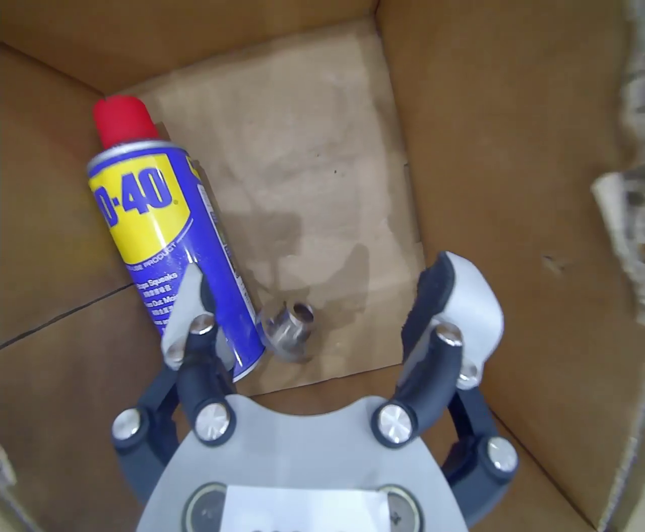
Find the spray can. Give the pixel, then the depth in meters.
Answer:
(161, 221), 0.135 meters

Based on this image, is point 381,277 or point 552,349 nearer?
point 552,349

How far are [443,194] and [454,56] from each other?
0.075 metres

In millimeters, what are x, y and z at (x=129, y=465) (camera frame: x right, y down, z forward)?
(-49, 56, 59)

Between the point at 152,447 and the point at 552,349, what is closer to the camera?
the point at 152,447

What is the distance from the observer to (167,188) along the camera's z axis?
135 millimetres

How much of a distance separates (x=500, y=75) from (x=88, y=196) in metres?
0.227

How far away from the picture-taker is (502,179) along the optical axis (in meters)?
0.103

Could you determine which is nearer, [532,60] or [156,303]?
[532,60]

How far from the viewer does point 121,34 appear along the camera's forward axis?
0.129 metres

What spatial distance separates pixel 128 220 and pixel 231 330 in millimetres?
89

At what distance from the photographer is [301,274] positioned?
8.15 inches

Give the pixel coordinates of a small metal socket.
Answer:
(293,327)

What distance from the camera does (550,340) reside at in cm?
9.7

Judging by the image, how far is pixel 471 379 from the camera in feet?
0.228

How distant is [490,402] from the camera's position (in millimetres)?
156

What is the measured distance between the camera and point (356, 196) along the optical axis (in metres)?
0.195

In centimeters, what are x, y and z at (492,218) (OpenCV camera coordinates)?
(9.0, -2.0, 11.6)

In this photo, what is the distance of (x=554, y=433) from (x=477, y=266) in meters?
0.090
